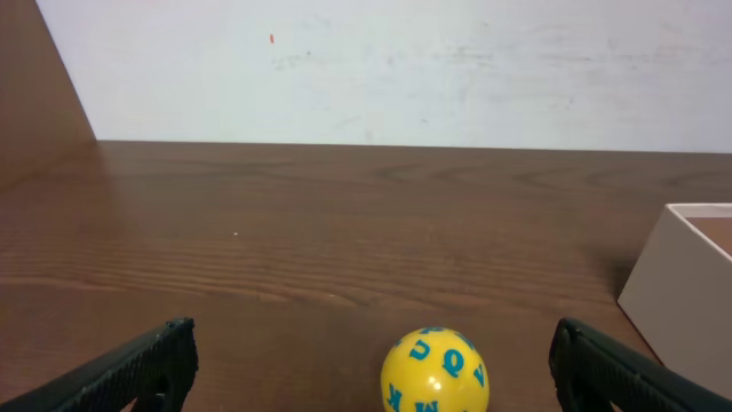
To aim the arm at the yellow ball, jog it 4 cm right and 10 cm down.
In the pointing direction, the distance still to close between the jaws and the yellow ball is 7 cm.
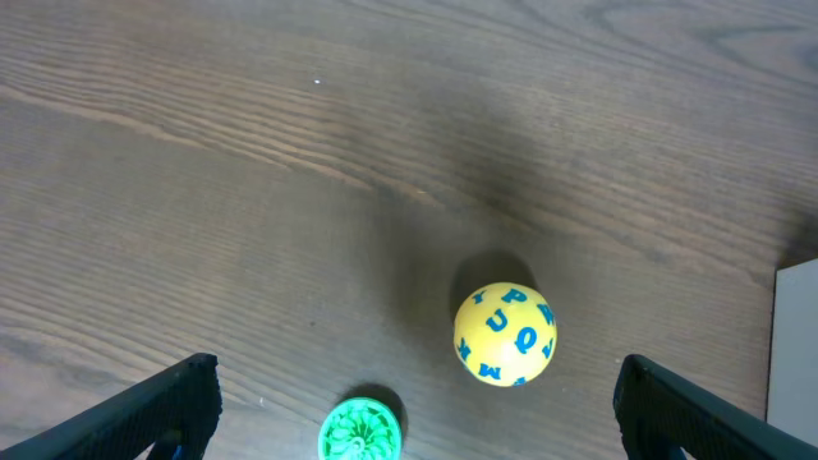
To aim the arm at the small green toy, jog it 3 cm left and 15 cm down.
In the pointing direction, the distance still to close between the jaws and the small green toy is 10 cm.
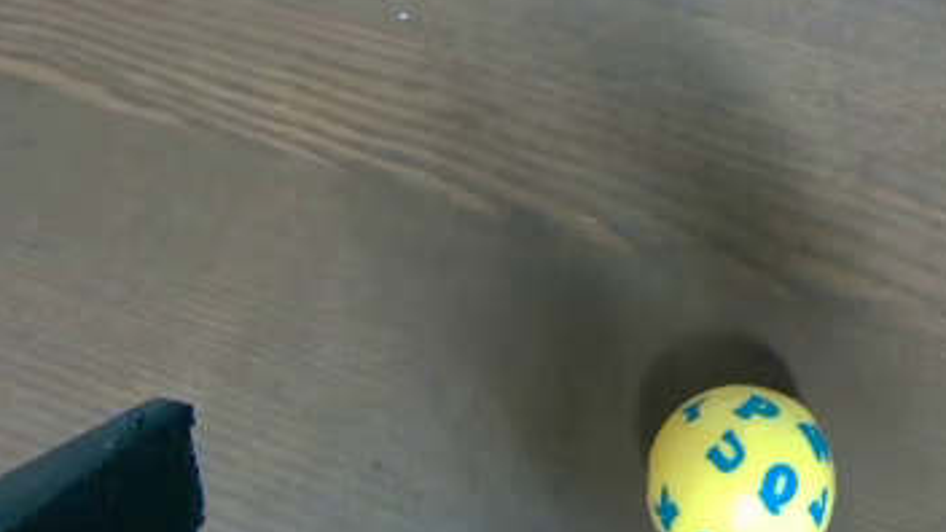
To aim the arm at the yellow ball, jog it 5 cm right and 15 cm down.
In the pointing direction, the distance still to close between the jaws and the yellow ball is 14 cm.
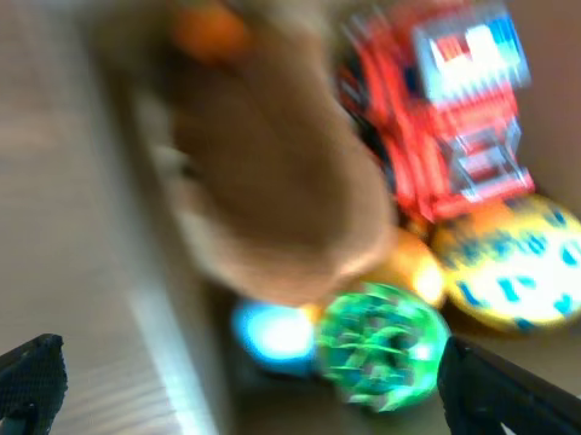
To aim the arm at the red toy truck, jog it 8 cm right and 6 cm up.
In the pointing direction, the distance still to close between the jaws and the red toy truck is 11 cm.
